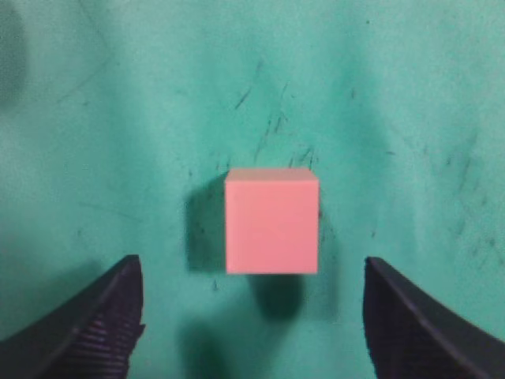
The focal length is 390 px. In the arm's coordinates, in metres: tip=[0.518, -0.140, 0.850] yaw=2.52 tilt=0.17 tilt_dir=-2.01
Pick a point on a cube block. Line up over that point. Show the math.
Cube block: at (273, 219)
Where the gripper would land: (250, 251)
Gap right in the image ≈ 0.007 m
Gap up in the image ≈ 0.010 m
Image right, in the arm's axes = (cos(yaw), sin(yaw)) = (cos(2.52), sin(2.52)) = (-0.813, 0.582)
Image up, in the arm's axes = (-sin(yaw), cos(yaw)) = (-0.582, -0.813)
Move = gap right · image right + gap up · image up = 0.007 · (-0.813, 0.582) + 0.010 · (-0.582, -0.813) = (-0.012, -0.004) m
New position = tip + move = (0.518, -0.140) + (-0.012, -0.004) = (0.506, -0.144) m
Length of the move = √((-0.012)² + (-0.004)²) = 0.013 m
Lined up before the move (within 0.02 m)? 0.013 < 0.02, so yes
